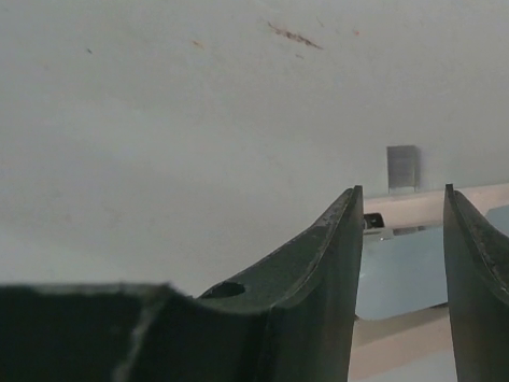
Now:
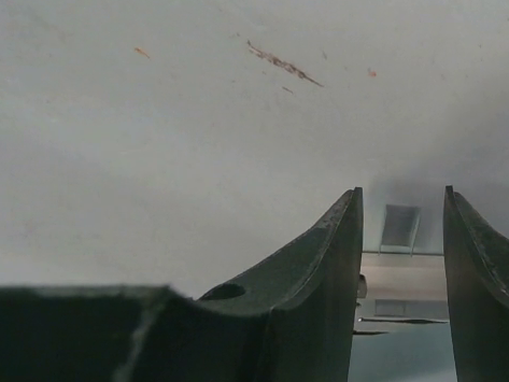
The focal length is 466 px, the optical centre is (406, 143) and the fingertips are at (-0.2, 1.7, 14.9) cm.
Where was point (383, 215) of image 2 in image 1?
[386, 158]
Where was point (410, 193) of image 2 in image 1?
[405, 133]
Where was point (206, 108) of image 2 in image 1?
[243, 81]
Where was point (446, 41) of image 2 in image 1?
out of view
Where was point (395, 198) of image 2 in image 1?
[395, 140]
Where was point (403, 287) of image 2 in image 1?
[410, 219]
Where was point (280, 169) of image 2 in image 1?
[301, 127]
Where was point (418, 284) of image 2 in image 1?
[422, 214]
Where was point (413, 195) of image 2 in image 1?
[408, 134]
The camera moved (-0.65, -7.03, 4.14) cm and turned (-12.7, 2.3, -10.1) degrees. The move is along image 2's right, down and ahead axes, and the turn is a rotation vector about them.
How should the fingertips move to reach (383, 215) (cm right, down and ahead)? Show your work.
In image 1: (386, 158)
Lens distortion: small
With the camera's turn undone = (386, 158) rotated by (12.7, -2.3, 10.1) degrees = (374, 49)
Shift in y = 49 − 215 = -166 px
Pixels from centre = 49 − 143 = -94 px
Depth = (focal length × move down − pixels from centre × move ahead) ÷ shift = (466 × (-7.03) − (-94) × 4.14) ÷ (-166) = (-3275.98 − (-389.16)) ÷ (-166) = -2886.82 ÷ (-166) = 17.4 cm
Right of the camera = (x − centre x) × depth ÷ focal length = (383 − 406) × 17.4 ÷ 466 = -0.9 cm
Down from the camera = (y − centre y) × depth ÷ focal length = (215 − 143) × 17.4 ÷ 466 = 2.7 cm
From the fingertips = (right, down, depth) − fingertips = (-0.9, 2.7, 17.4) − (-0.2, 1.7, 14.9) = (-0.7, 1.0, 2.5) cm
Is that point where the fingertips would close? no
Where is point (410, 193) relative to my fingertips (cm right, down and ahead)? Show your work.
In image 1: (405, 133)
Lens distortion: small
With the camera's turn undone = (405, 133) rotated by (12.7, -2.3, 10.1) degrees = (397, 26)
Shift in y = 26 − 193 = -167 px
Pixels from centre = 26 − 143 = -117 px
Depth = (focal length × move down − pixels from centre × move ahead) ÷ shift = (466 × (-7.03) − (-117) × 4.14) ÷ (-167) = (-3275.98 − (-484.38)) ÷ (-167) = -2791.6 ÷ (-167) = 16.7 cm
Right of the camera = (x − centre x) × depth ÷ focal length = (410 − 406) × 16.7 ÷ 466 = 0.1 cm
Down from the camera = (y − centre y) × depth ÷ focal length = (193 − 143) × 16.7 ÷ 466 = 1.8 cm
From the fingertips = (right, down, depth) − fingertips = (0.1, 1.8, 16.7) − (-0.2, 1.7, 14.9) = (0.3, 0.1, 1.8) cm
Is that point where the fingertips would close? maybe
